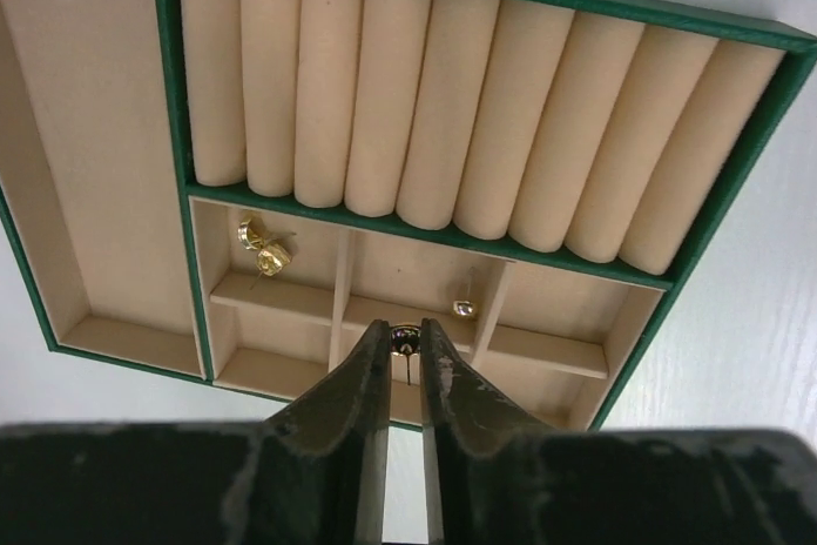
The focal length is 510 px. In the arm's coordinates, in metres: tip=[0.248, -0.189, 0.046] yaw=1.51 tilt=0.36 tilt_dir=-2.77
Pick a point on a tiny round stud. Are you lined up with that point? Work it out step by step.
Tiny round stud: pixel (405, 338)
Where the gripper would land: (419, 273)
Gap right in the picture: about 0.000 m
Gap up in the picture: about -0.003 m
Picture right, in the arm's axes = (cos(yaw), sin(yaw)) = (cos(1.51), sin(1.51)) = (0.061, 0.998)
Picture up, in the arm's axes = (-sin(yaw), cos(yaw)) = (-0.998, 0.061)
Move = gap right * picture right + gap up * picture up = 0.000 * (0.061, 0.998) + (-0.003) * (-0.998, 0.061) = (0.003, 0.000) m
Goal = tip + move = (0.248, -0.189) + (0.003, 0.000) = (0.251, -0.189) m
Length of the move = sqrt(0.003^2 + 0.000^2) = 0.003 m
Lined up (within 0.02 m)? 0.003 < 0.02, so yes
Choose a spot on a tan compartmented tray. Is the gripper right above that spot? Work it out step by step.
Tan compartmented tray: pixel (798, 58)
Where the gripper would land: (419, 273)
Gap right in the picture: about 0.086 m
Gap up in the picture: about 0.074 m
Picture right, in the arm's axes = (cos(yaw), sin(yaw)) = (cos(1.51), sin(1.51)) = (0.061, 0.998)
Picture up, in the arm's axes = (-sin(yaw), cos(yaw)) = (-0.998, 0.061)
Move = gap right * picture right + gap up * picture up = 0.086 * (0.061, 0.998) + 0.074 * (-0.998, 0.061) = (-0.069, 0.090) m
Goal = tip + move = (0.248, -0.189) + (-0.069, 0.090) = (0.179, -0.099) m
Length of the move = sqrt((-0.069)^2 + 0.090^2) = 0.113 m
Lined up (within 0.02 m)? 0.113 >= 0.02, so no
